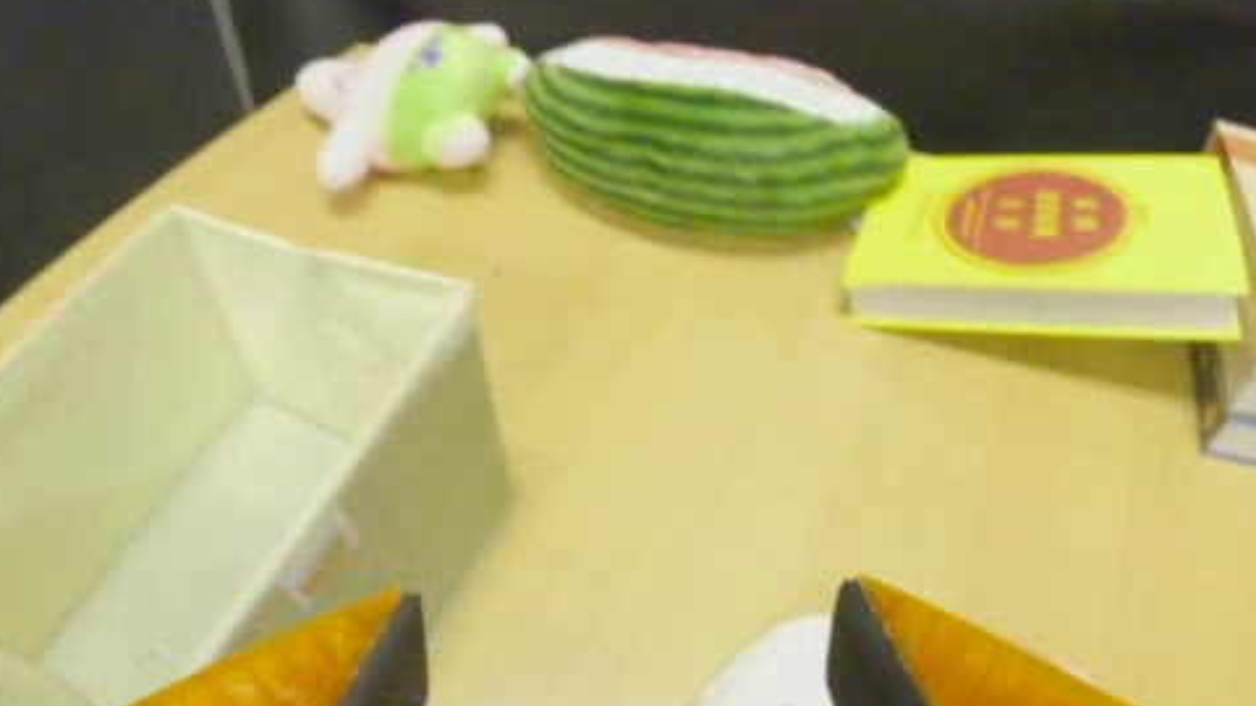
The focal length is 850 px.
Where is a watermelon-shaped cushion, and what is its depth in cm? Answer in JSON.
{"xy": [720, 142], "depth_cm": 54.6}
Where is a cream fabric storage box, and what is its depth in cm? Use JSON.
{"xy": [208, 469], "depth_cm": 44.5}
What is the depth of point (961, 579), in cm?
38.7
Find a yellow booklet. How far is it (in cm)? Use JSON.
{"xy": [1021, 247], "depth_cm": 51.0}
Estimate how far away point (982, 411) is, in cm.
48.3
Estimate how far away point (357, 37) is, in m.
0.931
